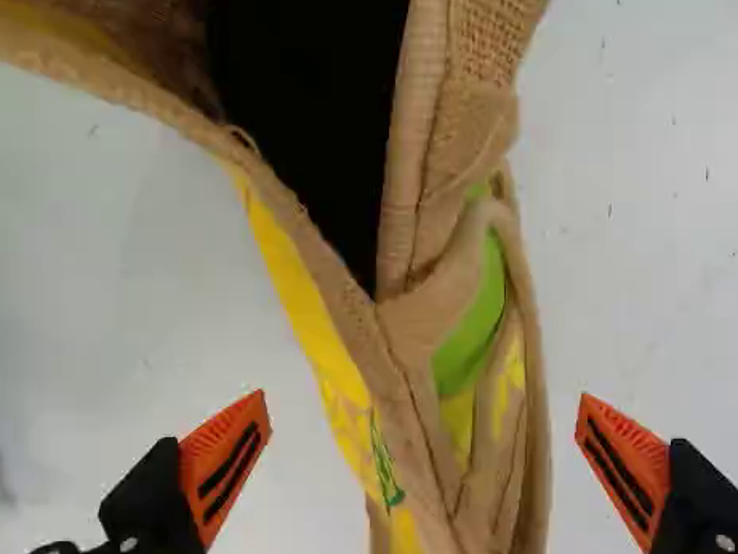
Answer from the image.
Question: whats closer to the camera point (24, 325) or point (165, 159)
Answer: point (165, 159)

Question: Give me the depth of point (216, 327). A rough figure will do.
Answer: 42 centimeters

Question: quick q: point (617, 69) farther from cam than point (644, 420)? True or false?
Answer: false

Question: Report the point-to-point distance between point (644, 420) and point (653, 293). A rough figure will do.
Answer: 16 centimeters

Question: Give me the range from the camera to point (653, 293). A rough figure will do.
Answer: 37 centimeters

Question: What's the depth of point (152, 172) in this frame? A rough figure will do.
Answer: 38 centimeters

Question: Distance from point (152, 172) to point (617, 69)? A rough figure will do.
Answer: 41 centimeters

